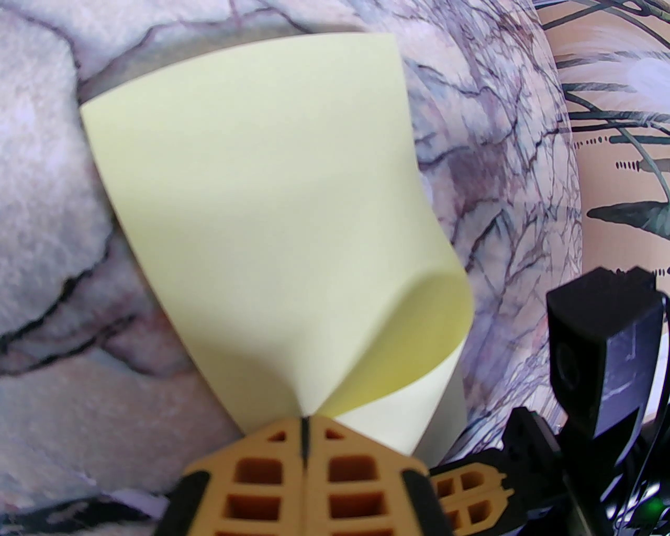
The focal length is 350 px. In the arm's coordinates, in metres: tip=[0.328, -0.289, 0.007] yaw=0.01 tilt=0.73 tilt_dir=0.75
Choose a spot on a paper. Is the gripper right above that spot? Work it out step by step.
Paper: pixel (259, 171)
Where the gripper would land: (285, 419)
Offset right in the picture ≈ -0.010 m
Offset up in the picture ≈ 0.066 m
Picture right, in the arm's axes = (cos(yaw), sin(yaw)) = (cos(0.01), sin(0.01)) = (1.000, 0.010)
Picture up, in the arm's axes = (-sin(yaw), cos(yaw)) = (-0.010, 1.000)
Move = offset right × picture right + offset up × picture up = -0.010 × (1.000, 0.010) + 0.066 × (-0.010, 1.000) = (-0.011, 0.066) m
Target = tip + move = (0.328, -0.289) + (-0.011, 0.066) = (0.317, -0.223) m
Distance to move = √((-0.011)² + 0.066²) = 0.067 m
Lined up (within 0.02 m)? 0.067 ≥ 0.02, so no
